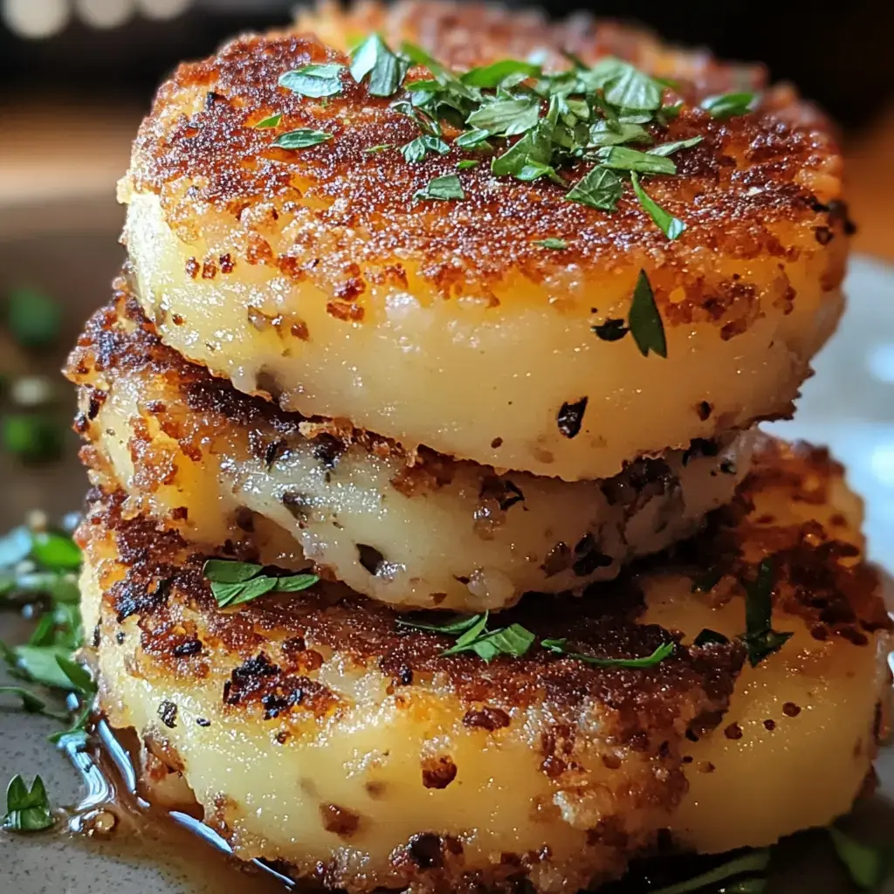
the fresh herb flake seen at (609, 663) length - 1.4 cm.
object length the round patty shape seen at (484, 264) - 7.1 cm.
